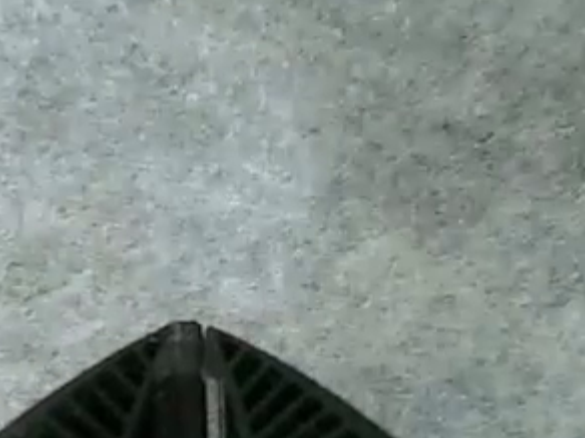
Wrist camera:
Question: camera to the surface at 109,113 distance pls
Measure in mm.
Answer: It's 155 millimetres away.

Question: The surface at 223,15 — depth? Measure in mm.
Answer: I'd estimate 150 millimetres.

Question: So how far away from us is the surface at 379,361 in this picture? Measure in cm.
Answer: Roughly 17.4 centimetres from the viewpoint.

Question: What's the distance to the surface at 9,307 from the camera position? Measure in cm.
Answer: 16.8 centimetres or so.

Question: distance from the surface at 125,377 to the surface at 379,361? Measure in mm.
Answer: 69 millimetres

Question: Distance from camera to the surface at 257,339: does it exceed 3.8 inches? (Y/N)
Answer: Y

